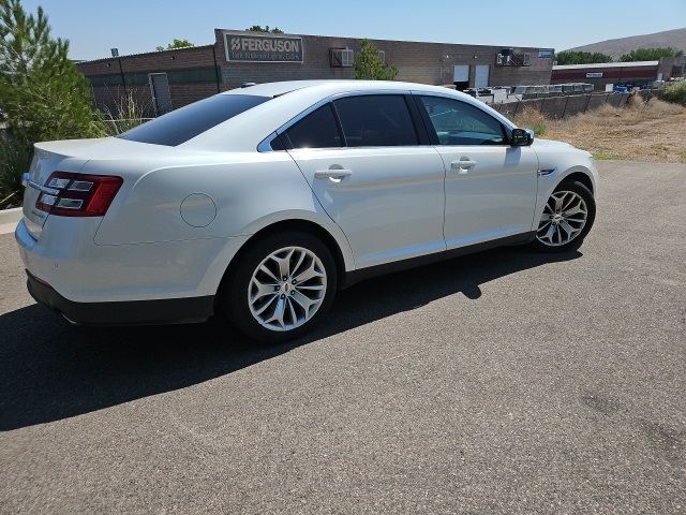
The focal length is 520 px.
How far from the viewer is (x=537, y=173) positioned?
4672 mm

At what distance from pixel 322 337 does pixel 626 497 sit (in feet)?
6.53

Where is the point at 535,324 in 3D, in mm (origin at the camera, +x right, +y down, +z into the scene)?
(1360, 474, 3699)

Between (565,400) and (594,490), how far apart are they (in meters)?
0.68

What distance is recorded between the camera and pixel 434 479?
2248 mm

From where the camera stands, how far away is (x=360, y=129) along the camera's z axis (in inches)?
146

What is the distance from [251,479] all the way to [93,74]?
5061 centimetres

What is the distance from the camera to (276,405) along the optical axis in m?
2.80

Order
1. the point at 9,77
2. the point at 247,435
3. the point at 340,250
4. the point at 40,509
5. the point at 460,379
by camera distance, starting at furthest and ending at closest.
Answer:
the point at 9,77 > the point at 340,250 > the point at 460,379 > the point at 247,435 > the point at 40,509

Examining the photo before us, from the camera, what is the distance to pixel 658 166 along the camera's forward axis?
444 inches

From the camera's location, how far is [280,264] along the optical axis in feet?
10.9

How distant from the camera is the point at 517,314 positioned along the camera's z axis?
3.86m

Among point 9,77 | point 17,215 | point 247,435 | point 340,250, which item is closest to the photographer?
point 247,435

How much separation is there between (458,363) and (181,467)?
5.52ft

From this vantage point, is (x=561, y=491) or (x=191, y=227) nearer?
(x=561, y=491)

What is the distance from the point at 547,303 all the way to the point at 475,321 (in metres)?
0.71

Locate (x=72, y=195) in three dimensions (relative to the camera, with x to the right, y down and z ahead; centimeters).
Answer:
(-144, -33, 278)

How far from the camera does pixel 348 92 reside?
3.71m

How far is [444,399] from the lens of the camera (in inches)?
111

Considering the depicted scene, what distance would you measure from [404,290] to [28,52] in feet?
23.4

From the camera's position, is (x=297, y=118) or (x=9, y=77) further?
(x=9, y=77)

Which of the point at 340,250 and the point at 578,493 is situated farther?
the point at 340,250

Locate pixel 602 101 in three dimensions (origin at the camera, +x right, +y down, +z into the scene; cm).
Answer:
(1481, -889, 2981)
